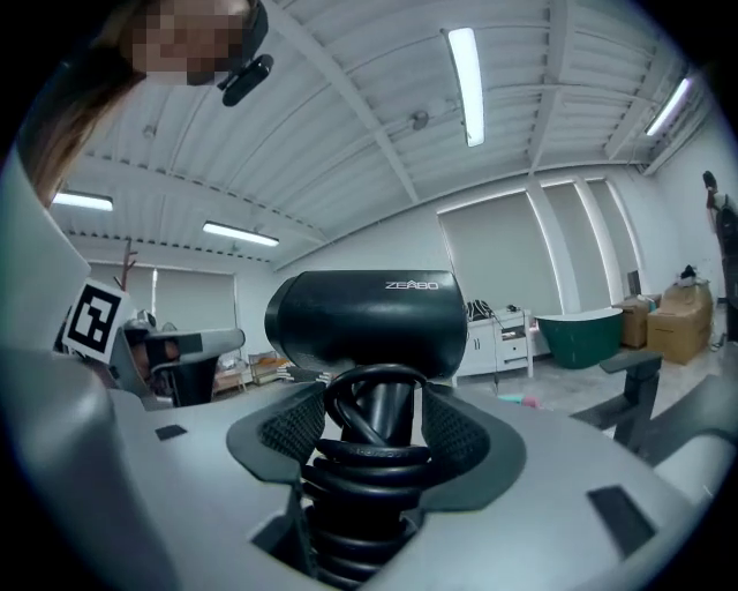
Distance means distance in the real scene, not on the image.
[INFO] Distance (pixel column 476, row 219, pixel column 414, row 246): 1.25 metres.
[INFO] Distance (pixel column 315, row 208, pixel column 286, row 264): 2.45 metres.
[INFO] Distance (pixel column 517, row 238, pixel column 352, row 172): 2.89 metres.
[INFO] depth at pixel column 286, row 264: 4.76 metres.
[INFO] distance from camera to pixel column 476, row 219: 2.70 metres.
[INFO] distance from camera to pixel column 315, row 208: 2.89 metres.
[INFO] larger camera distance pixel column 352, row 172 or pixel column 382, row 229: Pixel column 382, row 229.
